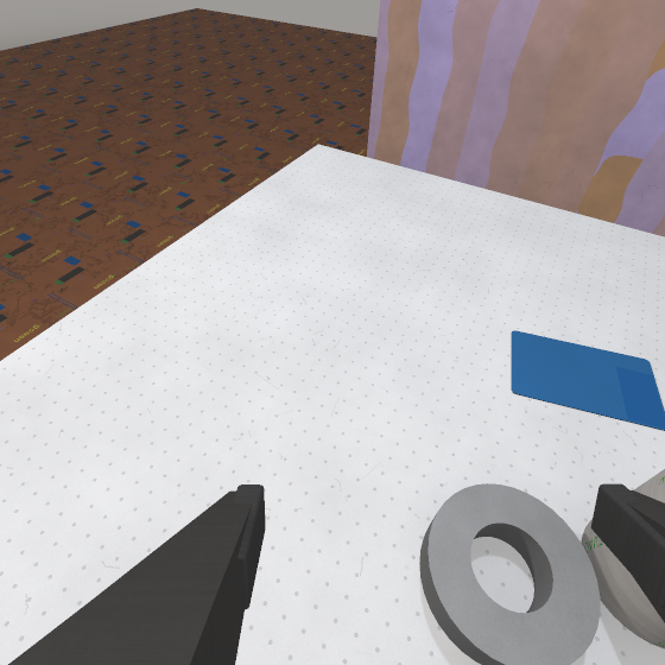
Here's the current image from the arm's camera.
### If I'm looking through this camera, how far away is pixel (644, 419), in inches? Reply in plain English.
The camera sees pixel (644, 419) at a depth of 9in.

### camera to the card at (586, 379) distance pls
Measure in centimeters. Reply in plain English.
Looking through the camera, the card at (586, 379) is about 25cm away.

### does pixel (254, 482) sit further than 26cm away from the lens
No

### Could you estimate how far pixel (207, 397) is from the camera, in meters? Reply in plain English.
In this image, the depth of pixel (207, 397) is roughly 0.23m.

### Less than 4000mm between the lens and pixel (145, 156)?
Yes

